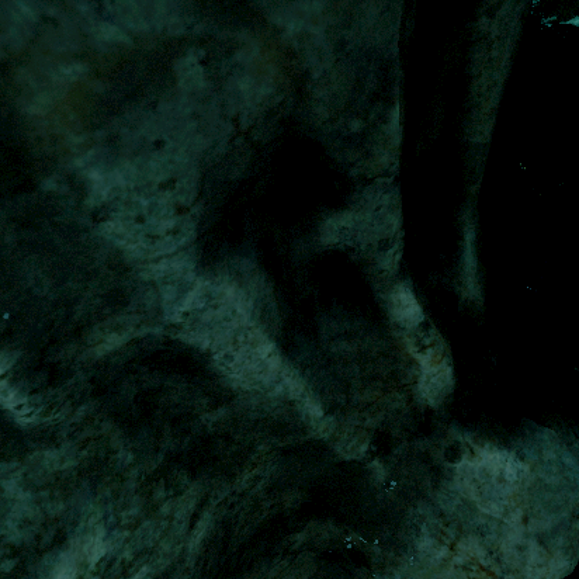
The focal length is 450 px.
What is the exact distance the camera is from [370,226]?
3.86ft

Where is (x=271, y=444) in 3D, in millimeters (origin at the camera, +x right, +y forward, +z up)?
(-46, 1509, -480)

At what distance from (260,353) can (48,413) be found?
486mm

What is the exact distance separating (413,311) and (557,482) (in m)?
0.85

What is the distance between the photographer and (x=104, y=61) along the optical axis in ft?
1.97

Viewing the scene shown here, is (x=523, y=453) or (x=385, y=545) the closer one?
(x=523, y=453)

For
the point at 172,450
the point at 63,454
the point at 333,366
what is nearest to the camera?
the point at 63,454

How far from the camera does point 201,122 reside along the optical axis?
2.51 ft

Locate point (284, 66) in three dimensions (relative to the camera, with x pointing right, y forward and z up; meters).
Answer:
(-0.01, 0.76, 0.40)

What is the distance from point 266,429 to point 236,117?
39.1 inches

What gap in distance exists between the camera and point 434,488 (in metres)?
1.68

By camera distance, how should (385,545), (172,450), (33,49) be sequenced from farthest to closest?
(385,545) → (172,450) → (33,49)

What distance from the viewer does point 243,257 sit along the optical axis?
1.13m

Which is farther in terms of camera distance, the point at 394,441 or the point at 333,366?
the point at 394,441

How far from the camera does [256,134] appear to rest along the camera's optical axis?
868mm

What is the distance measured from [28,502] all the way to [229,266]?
2.21 ft

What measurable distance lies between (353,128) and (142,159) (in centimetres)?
44

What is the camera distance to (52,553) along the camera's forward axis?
3.71ft

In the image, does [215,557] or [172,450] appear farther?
[215,557]

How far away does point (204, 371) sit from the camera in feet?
4.12

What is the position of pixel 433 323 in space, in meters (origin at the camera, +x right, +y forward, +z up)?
(0.50, 1.53, -0.11)

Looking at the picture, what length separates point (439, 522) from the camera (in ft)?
5.54

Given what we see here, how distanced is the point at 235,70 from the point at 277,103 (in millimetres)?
122
